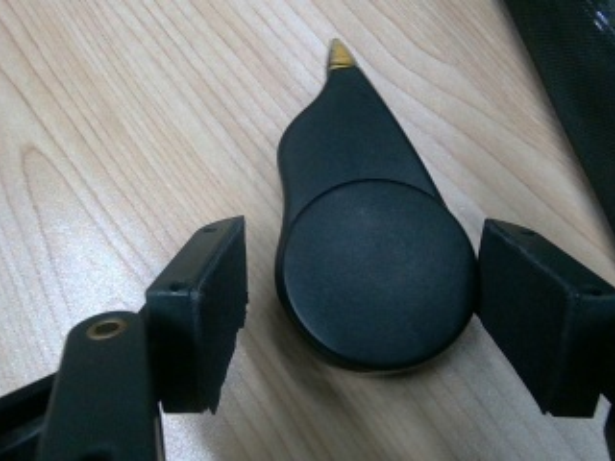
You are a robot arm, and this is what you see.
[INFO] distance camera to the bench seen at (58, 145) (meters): 0.13
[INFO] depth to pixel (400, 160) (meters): 0.10
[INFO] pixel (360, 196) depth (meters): 0.09
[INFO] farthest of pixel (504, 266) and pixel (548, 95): pixel (548, 95)
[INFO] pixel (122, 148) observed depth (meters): 0.13
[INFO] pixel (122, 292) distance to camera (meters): 0.11
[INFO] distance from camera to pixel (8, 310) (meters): 0.11
